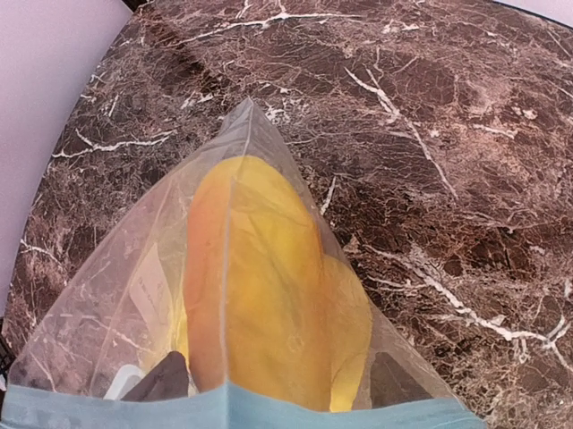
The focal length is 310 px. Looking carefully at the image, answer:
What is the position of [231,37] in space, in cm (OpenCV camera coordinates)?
(-6.1, -23.2, 35.2)

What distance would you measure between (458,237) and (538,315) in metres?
0.100

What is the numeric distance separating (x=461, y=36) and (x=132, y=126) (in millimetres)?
417

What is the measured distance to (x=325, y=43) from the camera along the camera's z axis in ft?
0.997

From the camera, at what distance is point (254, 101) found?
1.017 ft

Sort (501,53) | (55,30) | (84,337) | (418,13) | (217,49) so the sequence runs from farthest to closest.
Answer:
1. (55,30)
2. (217,49)
3. (84,337)
4. (418,13)
5. (501,53)

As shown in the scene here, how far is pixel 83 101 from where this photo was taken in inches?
17.16

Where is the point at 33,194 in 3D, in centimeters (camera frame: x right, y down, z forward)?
(-45.1, -3.8, 44.1)

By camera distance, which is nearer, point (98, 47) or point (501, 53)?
point (501, 53)

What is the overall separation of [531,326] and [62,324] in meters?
0.518

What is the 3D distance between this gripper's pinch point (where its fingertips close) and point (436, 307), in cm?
16.9

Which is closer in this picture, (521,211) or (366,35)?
(521,211)

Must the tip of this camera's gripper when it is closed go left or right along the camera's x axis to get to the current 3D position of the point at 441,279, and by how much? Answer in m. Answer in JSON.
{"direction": "right", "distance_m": 0.127}

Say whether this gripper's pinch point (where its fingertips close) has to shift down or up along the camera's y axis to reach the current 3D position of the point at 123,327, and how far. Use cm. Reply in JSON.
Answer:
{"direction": "down", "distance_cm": 7.1}

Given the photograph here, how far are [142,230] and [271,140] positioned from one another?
6.63 inches

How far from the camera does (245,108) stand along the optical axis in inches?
12.22

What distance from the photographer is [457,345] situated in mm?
195

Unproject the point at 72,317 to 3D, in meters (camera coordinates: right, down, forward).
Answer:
(-0.265, 0.132, 0.320)

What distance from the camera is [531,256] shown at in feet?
0.626

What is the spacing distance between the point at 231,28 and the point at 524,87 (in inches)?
14.27

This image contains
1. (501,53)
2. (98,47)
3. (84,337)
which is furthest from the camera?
(98,47)

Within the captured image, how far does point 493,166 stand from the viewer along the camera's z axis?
219 millimetres

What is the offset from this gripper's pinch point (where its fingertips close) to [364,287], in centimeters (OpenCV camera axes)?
(6.8, 0.5, 13.7)

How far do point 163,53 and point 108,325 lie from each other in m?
0.380

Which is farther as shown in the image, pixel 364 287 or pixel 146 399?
pixel 364 287

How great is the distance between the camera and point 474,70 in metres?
0.243

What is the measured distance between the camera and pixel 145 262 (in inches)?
11.87
